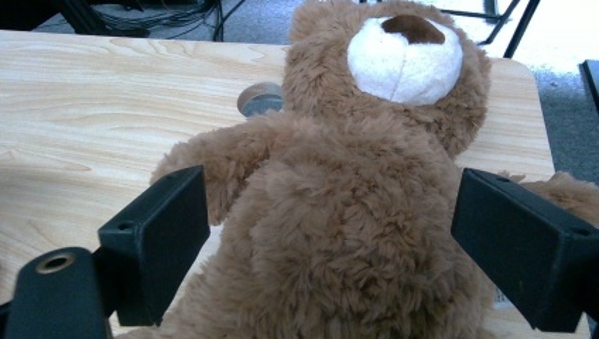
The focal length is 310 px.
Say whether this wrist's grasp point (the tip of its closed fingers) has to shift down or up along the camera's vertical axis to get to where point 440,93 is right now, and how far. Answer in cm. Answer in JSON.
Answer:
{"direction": "up", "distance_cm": 4.8}

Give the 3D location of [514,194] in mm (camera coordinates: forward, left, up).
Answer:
(69, -49, -6)

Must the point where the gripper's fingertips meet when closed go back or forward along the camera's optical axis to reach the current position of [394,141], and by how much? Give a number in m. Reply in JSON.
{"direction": "forward", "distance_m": 0.031}

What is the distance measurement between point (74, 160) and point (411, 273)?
1.055 ft

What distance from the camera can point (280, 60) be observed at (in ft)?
1.11

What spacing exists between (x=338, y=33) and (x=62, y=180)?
27.8cm

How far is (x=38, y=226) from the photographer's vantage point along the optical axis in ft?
0.85

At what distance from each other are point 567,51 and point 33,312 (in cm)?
157.0

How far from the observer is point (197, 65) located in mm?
348

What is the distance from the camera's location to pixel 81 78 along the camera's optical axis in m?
0.36

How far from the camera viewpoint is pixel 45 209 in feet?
0.88

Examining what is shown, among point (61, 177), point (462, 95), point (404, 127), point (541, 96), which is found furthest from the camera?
point (541, 96)

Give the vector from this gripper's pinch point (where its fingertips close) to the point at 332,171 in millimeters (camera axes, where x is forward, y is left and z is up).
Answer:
(15, -5, 6)

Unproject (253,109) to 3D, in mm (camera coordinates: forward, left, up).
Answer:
(302, 45, 59)

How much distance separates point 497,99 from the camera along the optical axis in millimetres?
275

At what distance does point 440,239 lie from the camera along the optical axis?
111 mm

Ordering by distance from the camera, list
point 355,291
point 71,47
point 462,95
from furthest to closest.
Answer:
point 71,47 > point 462,95 > point 355,291

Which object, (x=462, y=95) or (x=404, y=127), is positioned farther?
(x=462, y=95)

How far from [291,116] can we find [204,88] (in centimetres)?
17.9

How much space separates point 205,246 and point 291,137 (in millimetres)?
116

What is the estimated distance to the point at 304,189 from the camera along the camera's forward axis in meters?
0.13

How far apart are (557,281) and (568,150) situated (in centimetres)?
116.0

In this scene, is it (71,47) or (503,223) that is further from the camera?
(71,47)

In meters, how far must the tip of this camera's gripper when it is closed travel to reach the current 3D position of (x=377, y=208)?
0.02

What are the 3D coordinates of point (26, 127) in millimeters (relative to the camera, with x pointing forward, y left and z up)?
(326, 292, 44)

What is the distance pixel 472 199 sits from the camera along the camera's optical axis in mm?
79

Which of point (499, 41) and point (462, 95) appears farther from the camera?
point (499, 41)
